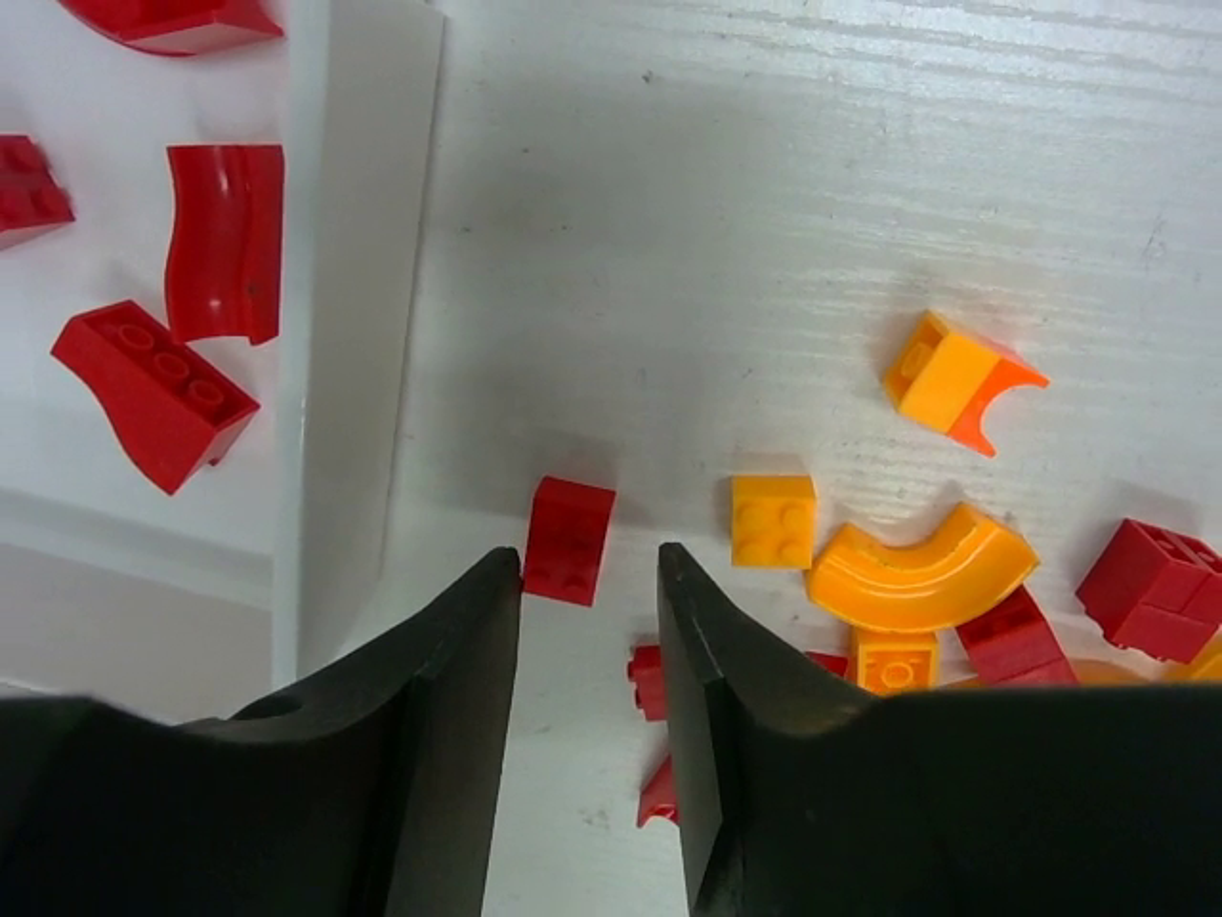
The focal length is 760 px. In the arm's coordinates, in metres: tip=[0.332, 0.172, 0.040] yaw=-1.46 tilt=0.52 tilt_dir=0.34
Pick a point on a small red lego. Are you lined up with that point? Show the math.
Small red lego: at (569, 514)
Going straight down, the gripper lands at: (591, 551)
Gap right in the image ≈ -0.004 m
Gap up in the image ≈ 0.008 m
Image right, in the arm's axes = (cos(yaw), sin(yaw)) = (cos(-1.46), sin(-1.46)) = (0.111, -0.994)
Image up, in the arm's axes = (-sin(yaw), cos(yaw)) = (0.994, 0.111)
Move = gap right × image right + gap up × image up = -0.004 × (0.111, -0.994) + 0.008 × (0.994, 0.111) = (0.008, 0.005) m
Target = tip + move = (0.332, 0.172) + (0.008, 0.005) = (0.340, 0.177) m
Length of the move = √(0.008² + 0.005²) = 0.009 m
Lined up (within 0.02 m)? 0.009 < 0.02, so yes
